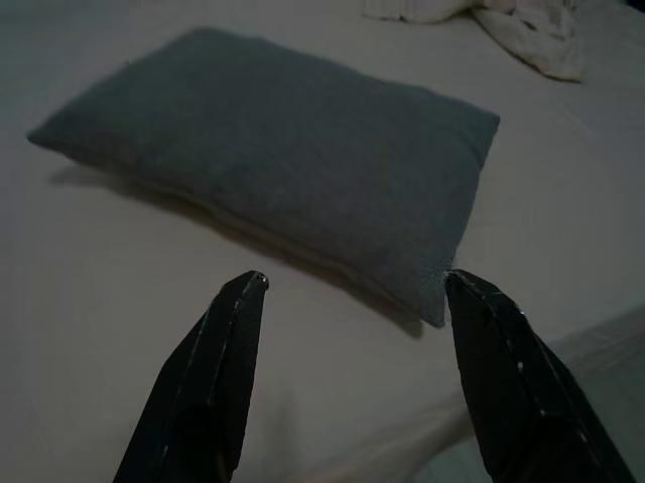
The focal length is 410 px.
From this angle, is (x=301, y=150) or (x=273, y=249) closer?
(x=301, y=150)

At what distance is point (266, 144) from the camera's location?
350mm

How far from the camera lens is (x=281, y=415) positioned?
33.0 centimetres

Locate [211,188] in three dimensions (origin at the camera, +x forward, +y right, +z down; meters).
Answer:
(0.353, -0.100, -0.045)

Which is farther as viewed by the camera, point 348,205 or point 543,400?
point 348,205

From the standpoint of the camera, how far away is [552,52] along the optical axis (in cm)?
71.2

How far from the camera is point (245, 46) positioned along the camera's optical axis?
1.484 ft

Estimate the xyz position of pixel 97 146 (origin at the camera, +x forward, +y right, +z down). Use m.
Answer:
(0.370, -0.209, -0.086)

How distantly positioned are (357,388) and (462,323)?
26.6 cm

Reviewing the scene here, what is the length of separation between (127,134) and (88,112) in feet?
0.16

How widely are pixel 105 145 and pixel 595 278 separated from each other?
512 millimetres

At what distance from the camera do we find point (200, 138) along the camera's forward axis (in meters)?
0.35

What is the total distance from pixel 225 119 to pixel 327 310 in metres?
0.20

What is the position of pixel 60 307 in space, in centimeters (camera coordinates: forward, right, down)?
(37.6, -24.6, 6.2)

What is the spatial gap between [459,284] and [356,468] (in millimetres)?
284

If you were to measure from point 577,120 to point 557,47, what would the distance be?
0.18 meters

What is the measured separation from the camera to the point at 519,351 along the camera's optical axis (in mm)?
76

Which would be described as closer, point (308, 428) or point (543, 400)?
point (543, 400)

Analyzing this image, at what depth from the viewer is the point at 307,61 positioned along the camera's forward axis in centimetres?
44.1

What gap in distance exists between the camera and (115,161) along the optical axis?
1.221 ft

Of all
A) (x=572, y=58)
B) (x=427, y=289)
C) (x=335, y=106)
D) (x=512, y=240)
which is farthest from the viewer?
(x=572, y=58)

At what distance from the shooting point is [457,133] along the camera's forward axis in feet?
1.32

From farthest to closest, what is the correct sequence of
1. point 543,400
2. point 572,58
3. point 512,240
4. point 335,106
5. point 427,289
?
1. point 572,58
2. point 512,240
3. point 335,106
4. point 427,289
5. point 543,400
